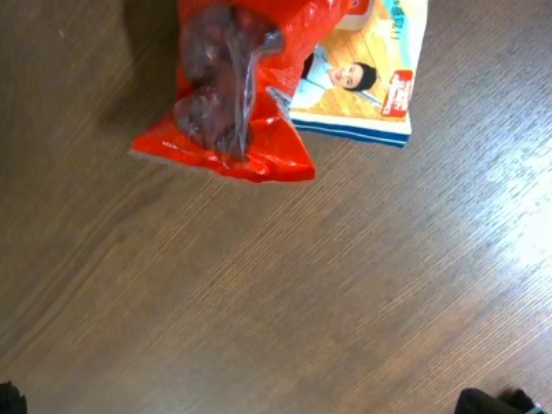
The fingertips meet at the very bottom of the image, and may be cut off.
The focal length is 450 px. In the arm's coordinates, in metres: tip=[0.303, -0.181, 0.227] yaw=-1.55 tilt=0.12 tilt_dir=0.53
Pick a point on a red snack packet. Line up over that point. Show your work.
Red snack packet: pixel (223, 132)
Where the gripper would land: (258, 189)
Offset right in the image ~ -0.017 m
Offset up in the image ~ 0.045 m
Image right, in the arm's axes = (cos(yaw), sin(yaw)) = (cos(-1.55), sin(-1.55)) = (0.021, -1.000)
Image up, in the arm's axes = (-sin(yaw), cos(yaw)) = (1.000, 0.021)
Move = offset right * image right + offset up * image up = -0.017 * (0.021, -1.000) + 0.045 * (1.000, 0.021) = (0.045, 0.018) m
Goal = tip + move = (0.303, -0.181) + (0.045, 0.018) = (0.348, -0.163) m
Distance to move = sqrt(0.045**2 + 0.018**2) = 0.048 m
Already lined up (within 0.02 m)? 0.048 >= 0.02, so no
